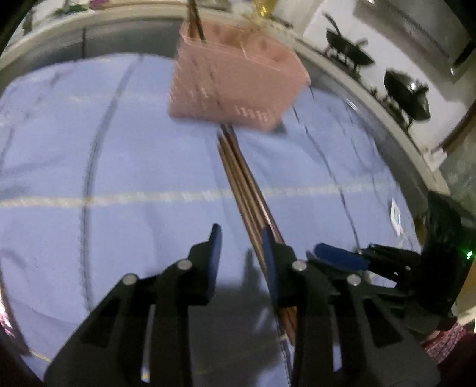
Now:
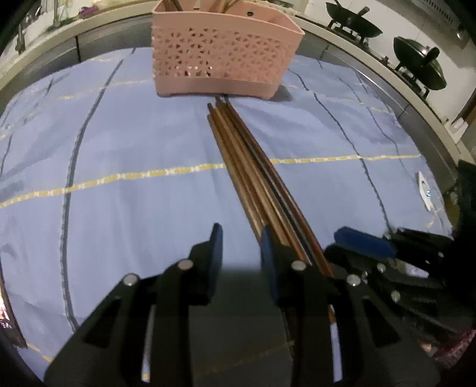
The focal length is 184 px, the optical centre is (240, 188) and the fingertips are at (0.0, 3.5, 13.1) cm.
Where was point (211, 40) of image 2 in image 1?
[226, 74]
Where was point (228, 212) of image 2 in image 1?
[234, 232]
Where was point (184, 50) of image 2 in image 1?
[202, 80]
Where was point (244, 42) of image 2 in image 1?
[254, 79]
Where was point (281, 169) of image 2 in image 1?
[274, 196]
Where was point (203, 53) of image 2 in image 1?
[218, 85]
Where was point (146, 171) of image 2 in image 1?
[163, 191]
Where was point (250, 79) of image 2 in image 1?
[254, 112]
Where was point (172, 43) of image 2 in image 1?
[192, 71]
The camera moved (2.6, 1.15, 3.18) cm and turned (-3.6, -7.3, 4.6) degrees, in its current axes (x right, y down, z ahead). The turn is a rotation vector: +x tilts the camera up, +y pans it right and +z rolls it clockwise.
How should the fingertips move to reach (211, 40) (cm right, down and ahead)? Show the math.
In image 1: (226, 74)
Lens distortion: too large to triangulate
Depth by eye ≈ 13.7 cm
Right of the camera ≈ -2.9 cm
Down from the camera ≈ -14.6 cm
Offset = (right, down, depth) − fingertips = (-2.9, -14.6, 13.7) − (0.0, 3.5, 13.1) = (-2.9, -18.1, 0.6) cm
Would closing now pinch that exact spot? no
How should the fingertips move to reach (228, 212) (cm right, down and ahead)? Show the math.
In image 1: (234, 232)
Lens distortion: small
Corrected for the turn = (234, 232) rotated by (3.6, 7.3, -4.6) degrees = (260, 220)
Disparity in x = 260 − 228 = 32 px
Pixels from centre = 260 − 240 = 20 px
Depth = (focal length × move right − pixels from centre × move ahead) ÷ disparity = (184 × 2.6 − 20 × 3.18) ÷ 32 = (478.4 − 63.6) ÷ 32 = 414.8 ÷ 32 = 13.0 cm
Right of the camera = (x − centre x) × depth ÷ focal length = (228 − 240) × 13.0 ÷ 184 = -0.8 cm
Down from the camera = (y − centre y) × depth ÷ focal length = (212 − 188) × 13.0 ÷ 184 = 1.7 cm
Offset = (right, down, depth) − fingertips = (-0.8, 1.7, 13.0) − (0.0, 3.5, 13.1) = (-0.8, -1.8, -0.1) cm
Would closing now pinch that exact spot? maybe
